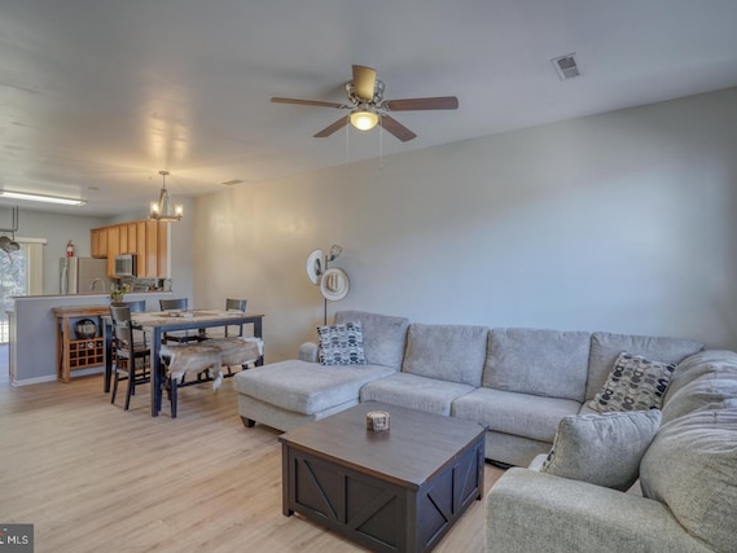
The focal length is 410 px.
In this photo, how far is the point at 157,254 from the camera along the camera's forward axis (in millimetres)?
6834

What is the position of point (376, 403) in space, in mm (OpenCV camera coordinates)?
(56, 953, 3106)

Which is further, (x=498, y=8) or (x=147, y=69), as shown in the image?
(x=147, y=69)

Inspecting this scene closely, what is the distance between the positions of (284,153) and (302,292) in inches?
71.1

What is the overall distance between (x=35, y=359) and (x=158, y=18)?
197 inches

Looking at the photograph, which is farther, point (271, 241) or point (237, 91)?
point (271, 241)

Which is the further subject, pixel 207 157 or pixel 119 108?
pixel 207 157

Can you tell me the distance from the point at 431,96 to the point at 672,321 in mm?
2453

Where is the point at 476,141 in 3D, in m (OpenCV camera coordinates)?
(1.03, -1.30, 4.00)

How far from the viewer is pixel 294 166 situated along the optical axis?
5065 mm

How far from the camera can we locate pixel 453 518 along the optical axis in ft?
7.50

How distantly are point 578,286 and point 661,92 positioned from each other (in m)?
1.53

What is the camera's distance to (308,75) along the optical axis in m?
2.66

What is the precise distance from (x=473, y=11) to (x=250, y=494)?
3.03m

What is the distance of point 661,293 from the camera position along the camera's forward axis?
10.5ft

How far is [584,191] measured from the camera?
347 centimetres

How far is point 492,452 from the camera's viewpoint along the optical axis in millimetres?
3003

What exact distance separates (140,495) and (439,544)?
1.86m

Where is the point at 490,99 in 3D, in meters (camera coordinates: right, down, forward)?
(0.90, -1.32, 3.09)

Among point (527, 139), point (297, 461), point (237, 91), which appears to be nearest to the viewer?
point (297, 461)

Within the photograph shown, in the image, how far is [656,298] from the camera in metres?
3.20

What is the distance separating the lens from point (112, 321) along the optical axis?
14.8ft

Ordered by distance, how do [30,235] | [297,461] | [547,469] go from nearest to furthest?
[547,469] < [297,461] < [30,235]
